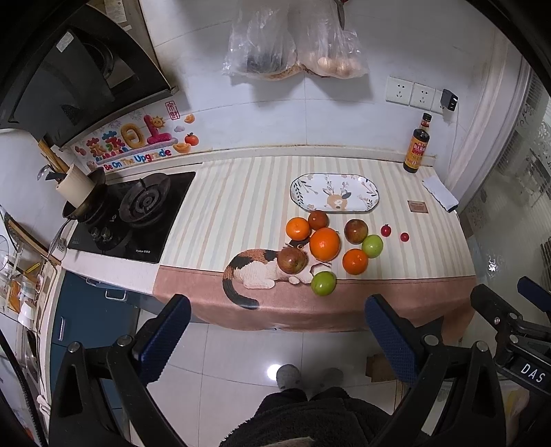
Prompt: If the length of the brownish fruit at x=291, y=260 is found by multiplying the length of the plate at x=330, y=193 by some factor, would a factor bigger than 1 be wrong?
Response: yes

Prompt: Which side of the gas stove at x=131, y=225 needs a block so the brownish fruit at x=291, y=260 can't slide sideways into it, left or right, from the camera's view?
Response: right

Prompt: Does a tool sliding straight from the brownish fruit at x=291, y=260 to the gas stove at x=131, y=225 move toward the image's right edge?
Response: no

